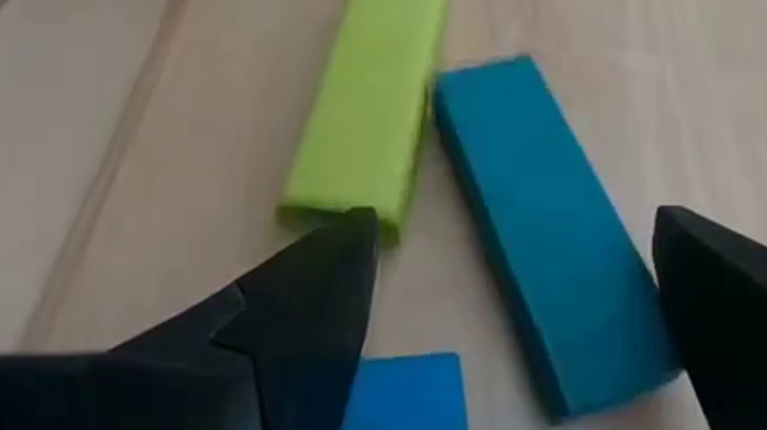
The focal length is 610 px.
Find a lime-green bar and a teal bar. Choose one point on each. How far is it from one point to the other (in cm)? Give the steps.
Lime-green bar: at (371, 96), depth ≈ 12.9 cm
Teal bar: at (549, 236), depth ≈ 11.2 cm
Difference across the image ≈ 4.4 cm
Depth difference = 12.9 − 11.2 = 1.7 cm
Distance = √(difference across the image² + depth difference²) = √(4.4² + 1.7²) = 4.7 cm
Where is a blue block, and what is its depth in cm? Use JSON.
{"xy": [408, 404], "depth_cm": 9.3}
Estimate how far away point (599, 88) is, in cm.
15.0
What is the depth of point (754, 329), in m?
0.075
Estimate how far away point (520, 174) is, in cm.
12.0
